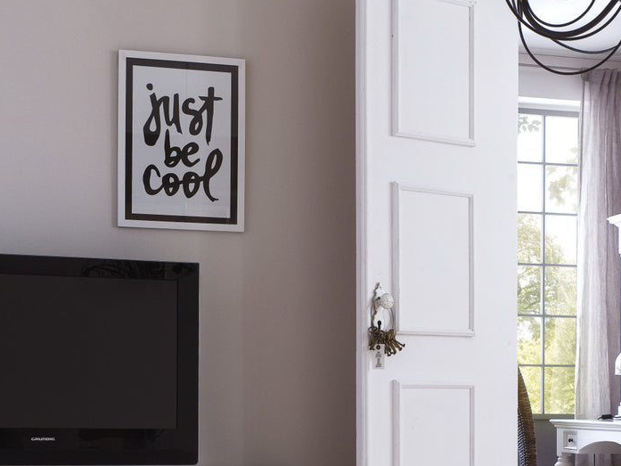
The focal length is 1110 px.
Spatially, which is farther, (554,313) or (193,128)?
(554,313)

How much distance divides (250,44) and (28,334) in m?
1.30

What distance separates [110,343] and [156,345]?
15 cm

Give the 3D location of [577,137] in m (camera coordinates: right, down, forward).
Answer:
(1.56, -0.55, 6.57)

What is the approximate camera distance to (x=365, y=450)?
363 cm

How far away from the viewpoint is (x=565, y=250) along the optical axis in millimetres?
6550

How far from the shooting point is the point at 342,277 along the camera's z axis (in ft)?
13.1

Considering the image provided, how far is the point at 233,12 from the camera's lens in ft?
13.1

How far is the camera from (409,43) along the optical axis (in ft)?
12.8

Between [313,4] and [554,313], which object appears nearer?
[313,4]

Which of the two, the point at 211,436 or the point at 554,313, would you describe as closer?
the point at 211,436

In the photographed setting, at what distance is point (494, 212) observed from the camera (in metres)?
4.03

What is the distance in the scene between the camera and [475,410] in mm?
3881

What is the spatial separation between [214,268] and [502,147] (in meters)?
1.14

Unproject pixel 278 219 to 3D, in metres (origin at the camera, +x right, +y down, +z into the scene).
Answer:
(-0.11, -0.05, 3.95)

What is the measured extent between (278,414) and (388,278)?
2.03 feet

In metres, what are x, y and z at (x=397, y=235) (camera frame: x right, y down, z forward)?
(0.30, 0.01, 3.78)

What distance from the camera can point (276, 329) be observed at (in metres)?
3.89

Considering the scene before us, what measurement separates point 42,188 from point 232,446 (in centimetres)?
109

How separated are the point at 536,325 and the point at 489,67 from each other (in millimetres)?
2717

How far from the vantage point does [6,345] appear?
3.48 metres
